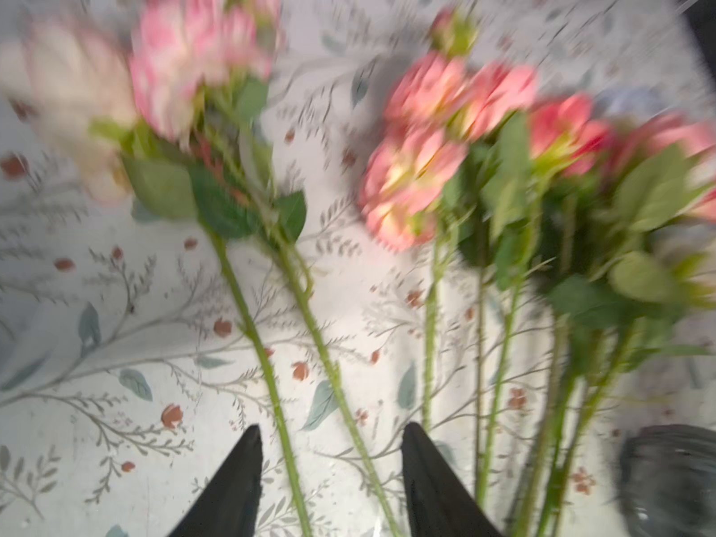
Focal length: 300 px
The point at column 133, row 392: more than 8 centimetres from the lens or not? (Y/N)
Y
The point at column 250, row 418: more than 23 centimetres from the lens or not? (Y/N)
N
The point at column 236, row 184: more than 13 centimetres from the lens or not? (Y/N)
Y
The point at column 332, row 240: more than 10 centimetres from the lens or not? (Y/N)
Y
The point at column 21, row 151: more than 10 centimetres from the lens or not? (Y/N)
Y
The point at column 43, row 494: more than 8 centimetres from the lens or not? (Y/N)
Y
